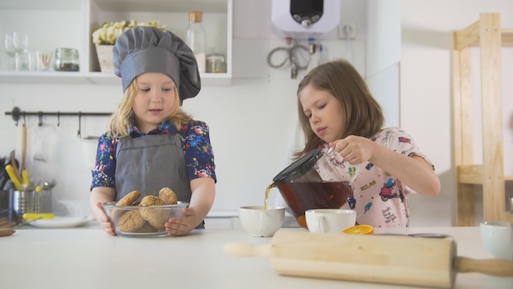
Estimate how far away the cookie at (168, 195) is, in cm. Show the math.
Edges: (158, 196), (176, 196)
True span ≈ 3.4 cm
Span in pixels = 176 - 158 = 18 px
Focal length ≈ 480 px
Distance = focal length · true span / span in pixels = 480 · 3.4 / 18 = 90.7 cm
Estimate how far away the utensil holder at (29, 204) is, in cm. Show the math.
Edges: (12, 205), (52, 205)
True span ≈ 16.8 cm
Span in pixels = 52 - 12 = 40 px
Distance = focal length · true span / span in pixels = 480 · 16.8 / 40 = 201.6 cm
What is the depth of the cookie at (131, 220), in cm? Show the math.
Edges: (117, 222), (146, 222)
True span ≈ 5.0 cm
Span in pixels = 146 - 117 = 29 px
Distance = focal length · true span / span in pixels = 480 · 5.0 / 29 = 82.8 cm
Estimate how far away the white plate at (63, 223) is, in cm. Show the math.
Edges: (27, 222), (89, 221)
True span ≈ 24.1 cm
Span in pixels = √((89 - 27)² + (222 - 221)²) = 62 px
Distance = focal length · true span / span in pixels = 480 · 24.1 / 62 = 186.6 cm
